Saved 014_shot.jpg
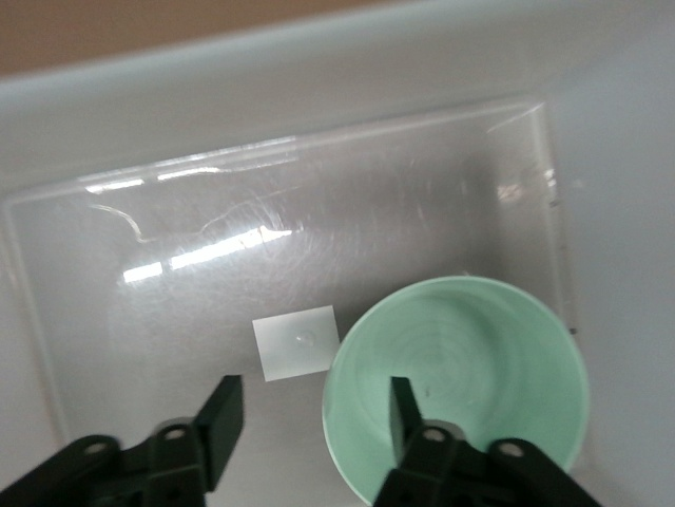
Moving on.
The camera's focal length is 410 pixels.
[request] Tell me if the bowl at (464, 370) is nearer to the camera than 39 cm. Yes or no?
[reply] Yes.
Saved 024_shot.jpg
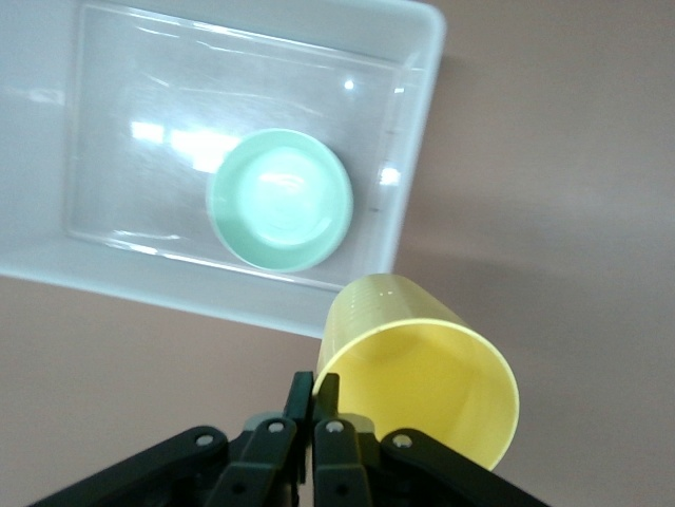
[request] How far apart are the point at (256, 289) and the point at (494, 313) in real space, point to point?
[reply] 23.5 cm.
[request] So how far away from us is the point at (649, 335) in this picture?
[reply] 40.9 cm.
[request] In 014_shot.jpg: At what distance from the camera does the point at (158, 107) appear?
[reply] 15.2 cm.
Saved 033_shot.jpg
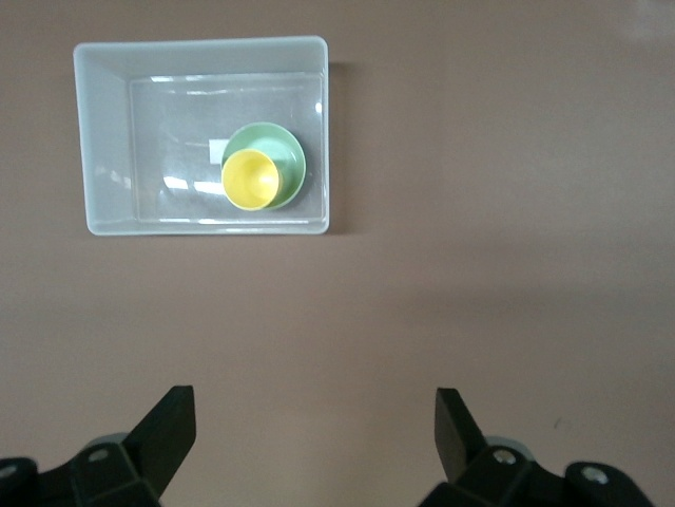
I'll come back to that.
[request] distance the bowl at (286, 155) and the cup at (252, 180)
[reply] 8.0 cm.
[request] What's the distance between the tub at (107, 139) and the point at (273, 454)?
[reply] 54.5 cm.
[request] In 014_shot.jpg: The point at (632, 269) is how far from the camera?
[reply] 18.1 cm.
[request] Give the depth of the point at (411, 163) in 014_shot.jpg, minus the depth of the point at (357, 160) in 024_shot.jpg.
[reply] -16.2 cm.
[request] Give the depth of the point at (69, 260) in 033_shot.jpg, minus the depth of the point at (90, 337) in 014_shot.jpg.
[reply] 41.9 cm.
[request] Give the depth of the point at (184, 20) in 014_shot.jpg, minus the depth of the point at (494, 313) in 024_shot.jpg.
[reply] -19.6 cm.
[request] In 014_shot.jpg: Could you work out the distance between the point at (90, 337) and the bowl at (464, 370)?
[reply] 21.1 cm.
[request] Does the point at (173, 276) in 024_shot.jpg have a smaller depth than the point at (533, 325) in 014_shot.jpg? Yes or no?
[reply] No.
